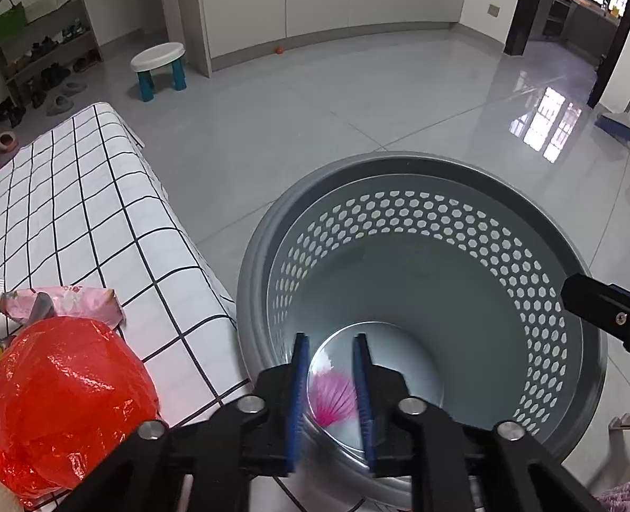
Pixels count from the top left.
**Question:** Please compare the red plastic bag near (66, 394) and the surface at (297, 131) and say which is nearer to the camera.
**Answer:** the red plastic bag near (66, 394)

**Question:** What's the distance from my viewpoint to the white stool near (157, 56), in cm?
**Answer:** 107.7 cm

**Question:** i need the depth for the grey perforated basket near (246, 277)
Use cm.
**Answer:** 18.0 cm

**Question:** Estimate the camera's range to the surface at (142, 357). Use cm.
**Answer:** 17.6 cm

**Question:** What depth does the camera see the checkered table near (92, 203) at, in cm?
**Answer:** 25.3 cm

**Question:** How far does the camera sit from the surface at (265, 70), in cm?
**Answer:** 133.0 cm

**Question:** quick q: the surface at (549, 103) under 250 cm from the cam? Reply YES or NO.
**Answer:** YES

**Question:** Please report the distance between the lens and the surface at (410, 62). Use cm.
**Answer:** 142.8 cm

